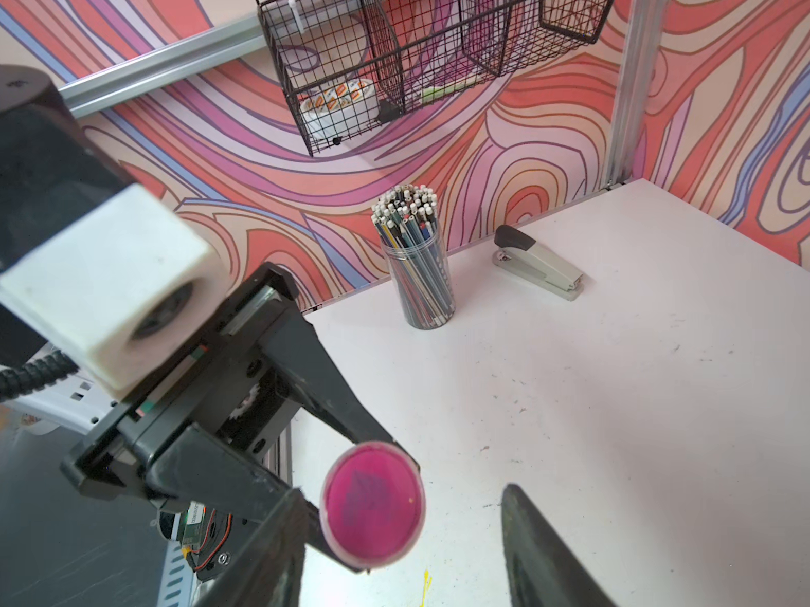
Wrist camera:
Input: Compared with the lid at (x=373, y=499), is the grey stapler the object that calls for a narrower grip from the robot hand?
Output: No
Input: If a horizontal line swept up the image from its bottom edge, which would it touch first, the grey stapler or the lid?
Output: The lid
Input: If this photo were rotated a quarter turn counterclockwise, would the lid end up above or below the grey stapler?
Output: Below
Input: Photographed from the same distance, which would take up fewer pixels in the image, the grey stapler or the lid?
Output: The lid
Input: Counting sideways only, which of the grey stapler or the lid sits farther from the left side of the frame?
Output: The grey stapler
